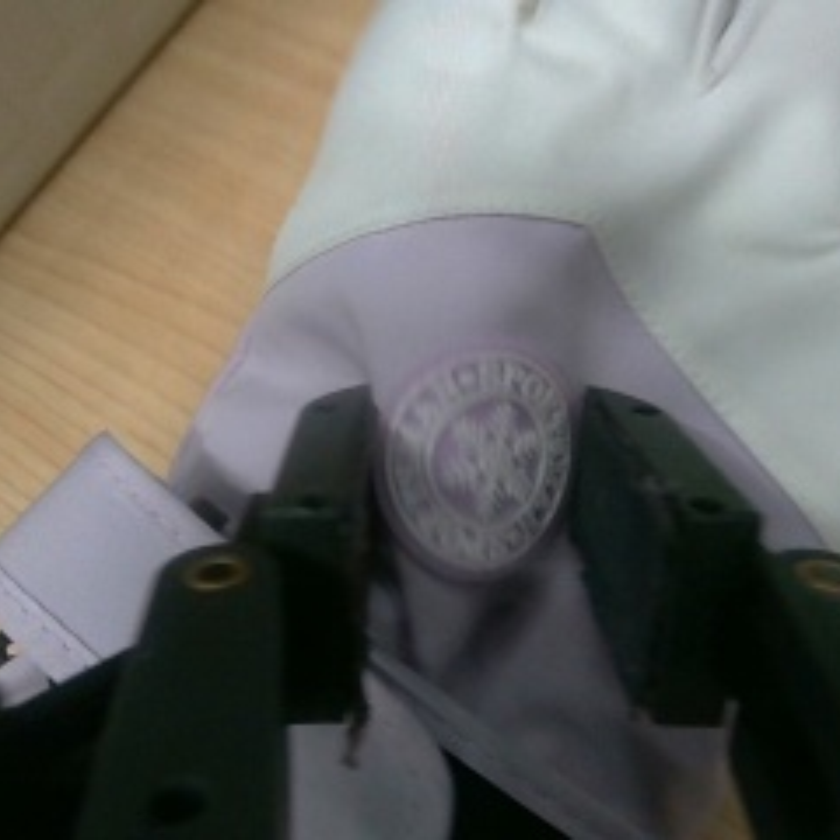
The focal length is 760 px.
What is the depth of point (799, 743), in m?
0.06
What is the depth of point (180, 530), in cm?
9.3
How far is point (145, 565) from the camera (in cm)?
9.1
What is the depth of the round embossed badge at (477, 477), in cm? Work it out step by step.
Actual span ≈ 3.0 cm
Endpoints: (477, 358), (477, 572)
Span in pixels = 572 − 358 = 214 px
Distance from the camera = focal length × actual span ÷ span in pixels = 760 × 3.0 ÷ 214 = 10.7 cm
